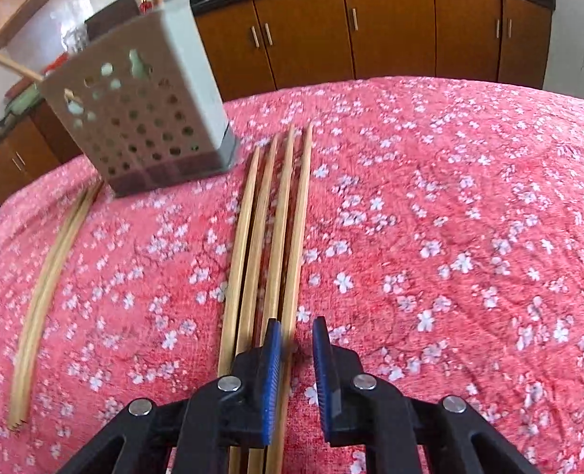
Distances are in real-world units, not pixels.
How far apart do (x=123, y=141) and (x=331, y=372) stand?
0.728 feet

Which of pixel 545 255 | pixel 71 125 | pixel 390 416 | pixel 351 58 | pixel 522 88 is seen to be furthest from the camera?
pixel 351 58

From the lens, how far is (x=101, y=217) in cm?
23.0

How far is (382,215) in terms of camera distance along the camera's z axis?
0.167m

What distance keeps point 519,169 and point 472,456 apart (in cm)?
21.4

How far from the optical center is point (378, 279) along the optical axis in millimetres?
141

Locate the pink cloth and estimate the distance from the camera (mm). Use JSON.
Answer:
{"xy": [463, 211], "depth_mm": 157}

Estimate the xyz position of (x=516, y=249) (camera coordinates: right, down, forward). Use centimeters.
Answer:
(12.8, 0.5, 13.1)

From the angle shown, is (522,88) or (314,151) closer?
(314,151)

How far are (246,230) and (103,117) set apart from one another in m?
0.148

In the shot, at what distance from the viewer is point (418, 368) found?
0.355 feet

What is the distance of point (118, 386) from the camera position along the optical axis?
12.6cm

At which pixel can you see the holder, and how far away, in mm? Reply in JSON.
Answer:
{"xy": [142, 107], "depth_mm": 176}

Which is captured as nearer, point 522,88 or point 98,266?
point 98,266

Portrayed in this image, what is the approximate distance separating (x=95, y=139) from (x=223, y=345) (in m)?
0.198

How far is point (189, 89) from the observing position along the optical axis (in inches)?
6.67

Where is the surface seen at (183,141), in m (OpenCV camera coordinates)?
(-0.082, -0.074, 0.204)

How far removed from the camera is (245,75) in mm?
1208

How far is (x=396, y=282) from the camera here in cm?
13.8
